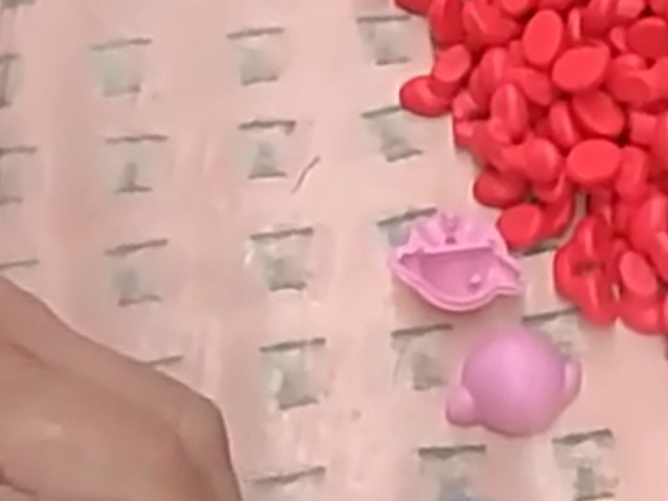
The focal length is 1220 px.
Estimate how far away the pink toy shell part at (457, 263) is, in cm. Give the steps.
Edges: (391, 268), (519, 268)
True size ≈ 3.7 cm
Size in pixels = 519 − 391 = 128 px
Distance = focal length × true size ÷ size in pixels = 1220 × 3.7 ÷ 128 = 35.3 cm
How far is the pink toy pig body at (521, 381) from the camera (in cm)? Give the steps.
Edges: (450, 393), (578, 393)
True size ≈ 3.6 cm
Size in pixels = 578 − 450 = 128 px
Distance = focal length × true size ÷ size in pixels = 1220 × 3.6 ÷ 128 = 34.3 cm
